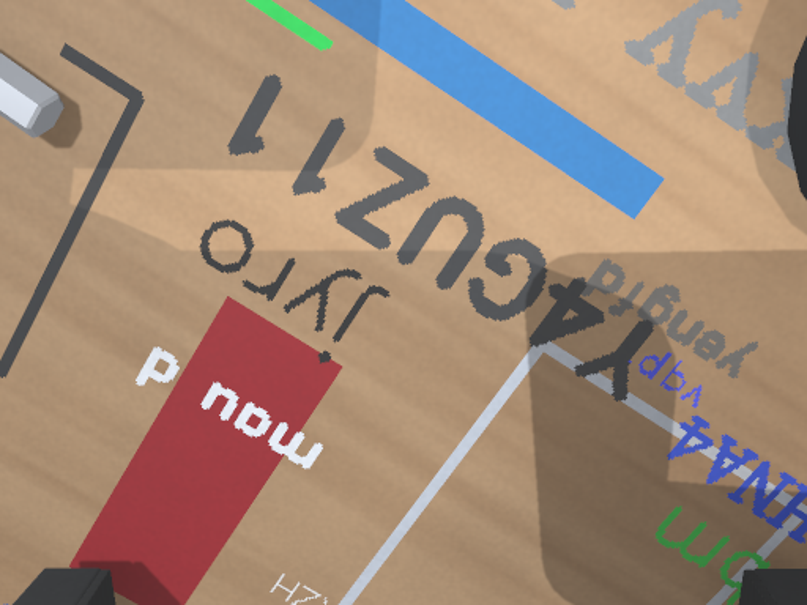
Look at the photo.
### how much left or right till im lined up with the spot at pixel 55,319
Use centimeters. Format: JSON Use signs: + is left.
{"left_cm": 4.4}

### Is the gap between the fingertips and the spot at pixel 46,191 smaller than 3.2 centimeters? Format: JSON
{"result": false}

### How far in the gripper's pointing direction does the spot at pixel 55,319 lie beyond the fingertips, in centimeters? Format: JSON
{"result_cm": 0.5}

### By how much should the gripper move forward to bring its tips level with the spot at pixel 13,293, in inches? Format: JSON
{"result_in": 0.2}

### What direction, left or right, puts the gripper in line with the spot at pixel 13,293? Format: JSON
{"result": "left"}

